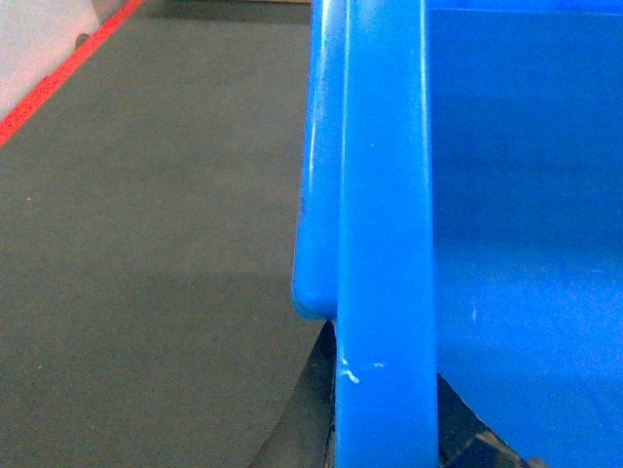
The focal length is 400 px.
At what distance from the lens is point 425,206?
0.212 feet

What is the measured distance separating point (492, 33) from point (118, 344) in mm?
386

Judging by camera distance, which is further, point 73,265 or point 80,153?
point 80,153

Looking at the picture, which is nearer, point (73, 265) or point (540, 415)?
point (540, 415)

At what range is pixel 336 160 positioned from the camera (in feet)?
0.255

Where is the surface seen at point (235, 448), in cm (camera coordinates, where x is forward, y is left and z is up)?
(30.6, 6.7, -16.1)

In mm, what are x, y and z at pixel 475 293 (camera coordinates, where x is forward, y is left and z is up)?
(231, -92, -30)

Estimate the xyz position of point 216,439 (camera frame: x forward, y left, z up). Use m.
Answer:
(0.310, 0.083, -0.157)

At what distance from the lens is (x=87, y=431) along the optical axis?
1.021ft

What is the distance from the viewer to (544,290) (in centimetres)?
23.1

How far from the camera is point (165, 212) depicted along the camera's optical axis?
479 mm

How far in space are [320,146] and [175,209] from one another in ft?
1.450

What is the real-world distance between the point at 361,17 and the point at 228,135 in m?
0.546

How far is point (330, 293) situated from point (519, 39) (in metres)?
0.237

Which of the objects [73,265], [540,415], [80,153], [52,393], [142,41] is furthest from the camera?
[142,41]

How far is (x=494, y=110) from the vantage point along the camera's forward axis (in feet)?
0.780

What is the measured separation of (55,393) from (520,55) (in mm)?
433

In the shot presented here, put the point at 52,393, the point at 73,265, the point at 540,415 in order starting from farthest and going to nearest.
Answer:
the point at 73,265 > the point at 52,393 > the point at 540,415

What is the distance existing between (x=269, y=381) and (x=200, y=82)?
56.5 centimetres

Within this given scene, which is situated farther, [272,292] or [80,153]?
[80,153]

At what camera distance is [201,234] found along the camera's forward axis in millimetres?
456

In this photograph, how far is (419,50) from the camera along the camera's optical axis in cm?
7.1

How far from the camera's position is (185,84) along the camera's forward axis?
69.1cm
